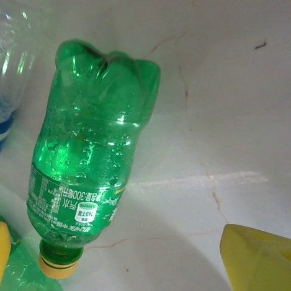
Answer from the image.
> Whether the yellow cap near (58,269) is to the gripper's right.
nope
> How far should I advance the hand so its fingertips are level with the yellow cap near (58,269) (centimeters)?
4.6
